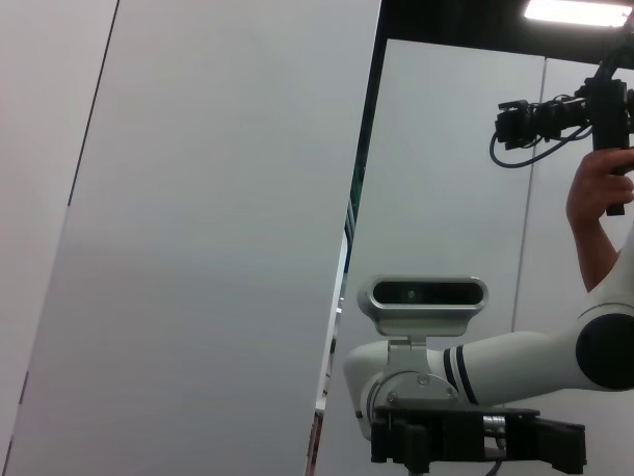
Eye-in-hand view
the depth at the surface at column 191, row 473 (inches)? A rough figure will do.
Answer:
32 inches.
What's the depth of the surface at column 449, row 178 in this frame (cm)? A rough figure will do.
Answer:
120 centimetres.
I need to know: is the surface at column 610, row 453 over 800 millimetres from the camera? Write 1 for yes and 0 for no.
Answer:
1
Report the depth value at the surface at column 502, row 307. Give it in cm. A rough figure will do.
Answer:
117 centimetres.
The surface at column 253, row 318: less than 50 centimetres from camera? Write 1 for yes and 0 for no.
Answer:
0
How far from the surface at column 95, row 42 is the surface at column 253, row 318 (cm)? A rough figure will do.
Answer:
43 centimetres.
